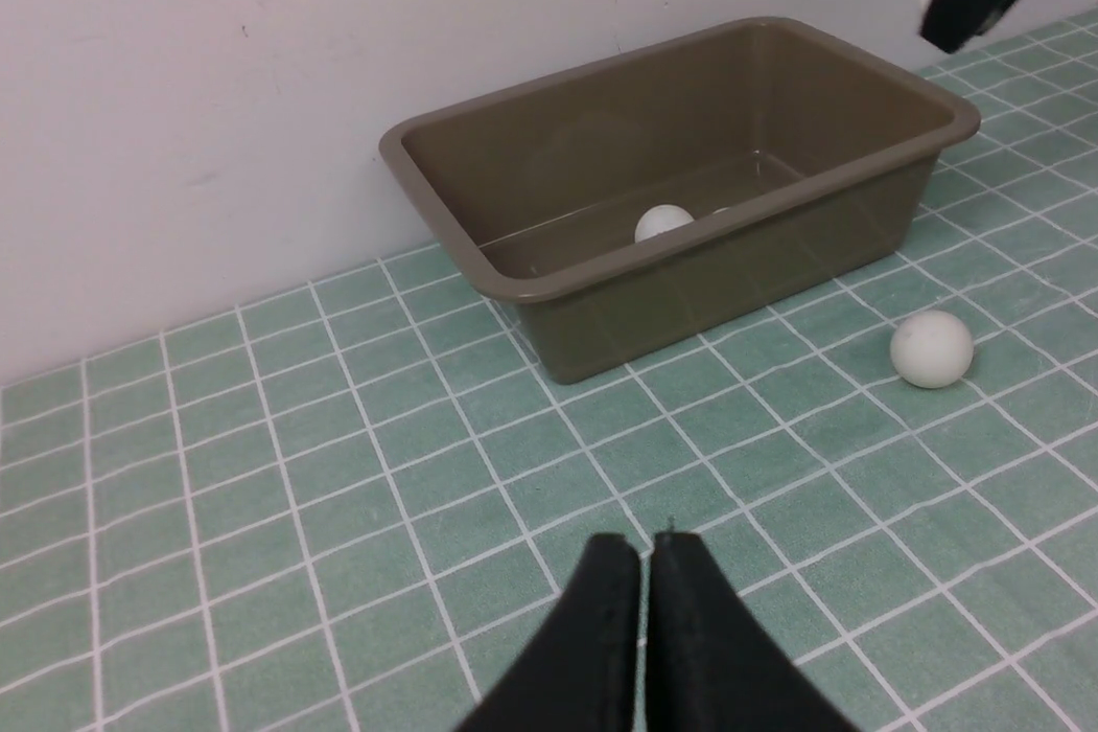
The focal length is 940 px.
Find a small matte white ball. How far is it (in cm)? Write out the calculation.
Pixel: (932, 348)
Endpoints: (890, 349), (973, 349)
Size in the image = 973 - 890 = 83 px
Actual size ≈ 4.0 cm
Distance from the camera = focal length · actual size / size in the image = 940 · 4.0 / 83 = 45.3 cm
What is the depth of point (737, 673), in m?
0.082
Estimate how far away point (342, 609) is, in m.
0.431
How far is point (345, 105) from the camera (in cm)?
59.8
